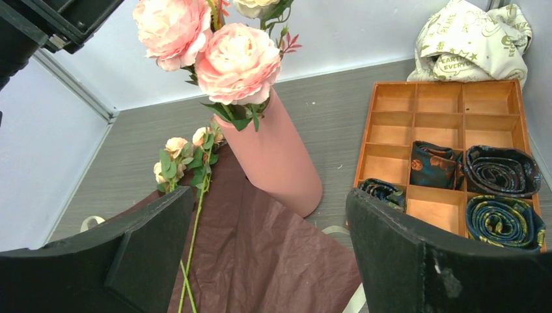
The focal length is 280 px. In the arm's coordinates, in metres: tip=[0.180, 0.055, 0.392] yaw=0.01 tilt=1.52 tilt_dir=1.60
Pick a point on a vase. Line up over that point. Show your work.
Vase: pixel (269, 150)
Going straight down, the gripper lands at: (339, 299)
Offset right in the image ≈ -0.055 m
Offset up in the image ≈ 0.172 m
Image right, in the arm's axes = (cos(yaw), sin(yaw)) = (cos(0.01), sin(0.01)) = (1.000, 0.010)
Image up, in the arm's axes = (-sin(yaw), cos(yaw)) = (-0.010, 1.000)
Move = offset right × image right + offset up × image up = -0.055 × (1.000, 0.010) + 0.172 × (-0.010, 1.000) = (-0.057, 0.171) m
Goal = tip + move = (0.180, 0.055) + (-0.057, 0.171) = (0.123, 0.226) m
Length of the move = √((-0.057)² + 0.171²) = 0.180 m
Lined up to begin with (within 0.02 m)? 0.180 ≥ 0.02, so no
